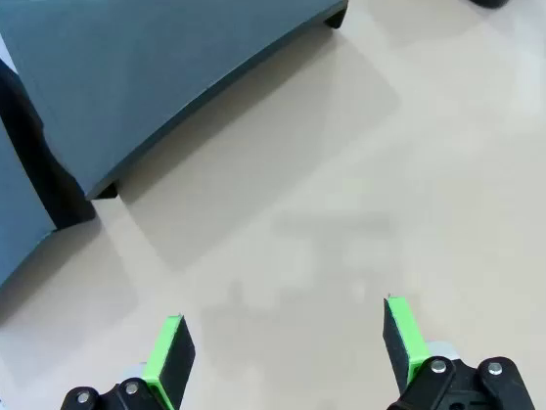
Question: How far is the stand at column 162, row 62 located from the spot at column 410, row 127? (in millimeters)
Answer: Roughly 177 millimetres

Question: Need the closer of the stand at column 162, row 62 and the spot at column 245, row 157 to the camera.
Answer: The stand at column 162, row 62

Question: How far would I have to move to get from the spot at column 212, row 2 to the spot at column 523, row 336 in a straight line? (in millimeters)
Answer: Roughly 321 millimetres

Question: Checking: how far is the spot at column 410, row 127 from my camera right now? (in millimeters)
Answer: Roughly 243 millimetres

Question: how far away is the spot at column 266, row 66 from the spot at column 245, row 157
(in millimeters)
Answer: Roughly 77 millimetres

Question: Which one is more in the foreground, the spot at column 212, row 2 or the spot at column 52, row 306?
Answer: The spot at column 212, row 2

